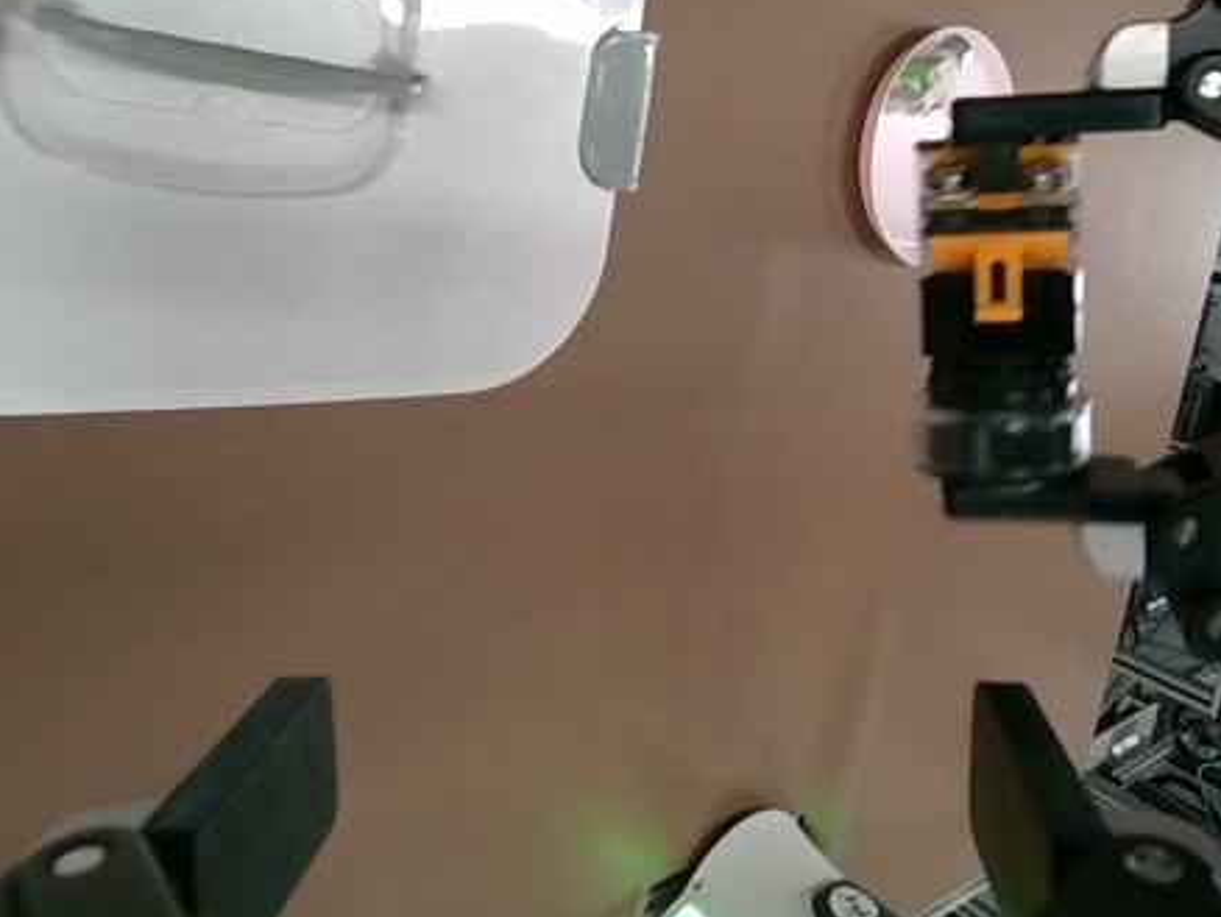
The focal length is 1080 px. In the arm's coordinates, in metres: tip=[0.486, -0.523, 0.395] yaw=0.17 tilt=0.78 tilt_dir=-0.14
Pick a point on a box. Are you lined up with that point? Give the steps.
Box: at (179, 71)
Spot straight below the gripper: (149, 373)
Error right in the picture: about 0.022 m
Error up in the picture: about 0.089 m
Picture right, in the arm's axes = (cos(yaw), sin(yaw)) = (cos(0.17), sin(0.17)) = (0.986, 0.169)
Picture up, in the arm's axes = (-sin(yaw), cos(yaw)) = (-0.169, 0.986)
Move = error right * picture right + error up * picture up = 0.022 * (0.986, 0.169) + 0.089 * (-0.169, 0.986) = (0.007, 0.091) m
Target = tip + move = (0.486, -0.523) + (0.007, 0.091) = (0.493, -0.432) m
Distance to move = sqrt(0.007^2 + 0.091^2) = 0.091 m
Lined up (within 0.02 m)? 0.091 >= 0.02, so no
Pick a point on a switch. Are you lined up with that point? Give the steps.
Switch: at (1002, 299)
Spot straight below the gripper: (149, 373)
Error right in the picture: about 0.100 m
Error up in the picture: about 0.048 m
Picture right, in the arm's axes = (cos(yaw), sin(yaw)) = (cos(0.17), sin(0.17)) = (0.986, 0.169)
Picture up, in the arm's axes = (-sin(yaw), cos(yaw)) = (-0.169, 0.986)
Move = error right * picture right + error up * picture up = 0.100 * (0.986, 0.169) + 0.048 * (-0.169, 0.986) = (0.090, 0.064) m
Target = tip + move = (0.486, -0.523) + (0.090, 0.064) = (0.576, -0.459) m
Distance to move = sqrt(0.090^2 + 0.064^2) = 0.110 m
Lined up (within 0.02 m)? 0.110 >= 0.02, so no
